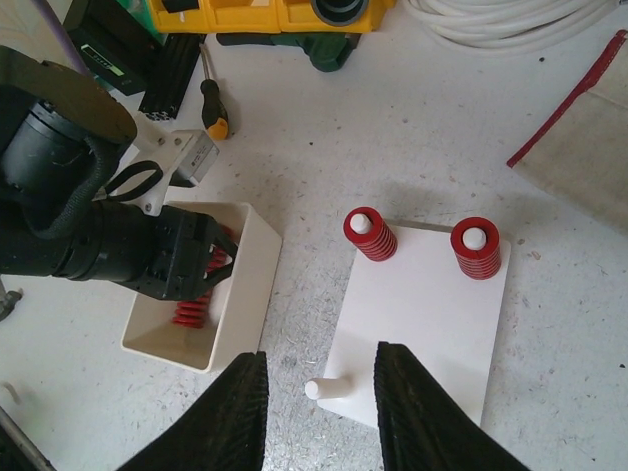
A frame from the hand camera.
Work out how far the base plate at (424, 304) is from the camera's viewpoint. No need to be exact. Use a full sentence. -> The photo places the base plate at (424, 304) at a depth of 31 centimeters.
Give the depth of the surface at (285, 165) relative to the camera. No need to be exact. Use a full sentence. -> The distance from the camera to the surface at (285, 165) is 42 centimeters.
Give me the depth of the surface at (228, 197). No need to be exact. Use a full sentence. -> Relative to the camera, the surface at (228, 197) sits at a depth of 44 centimeters.
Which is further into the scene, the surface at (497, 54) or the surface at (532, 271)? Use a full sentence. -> When the surface at (497, 54) and the surface at (532, 271) are compared by camera distance, the farther is the surface at (497, 54).
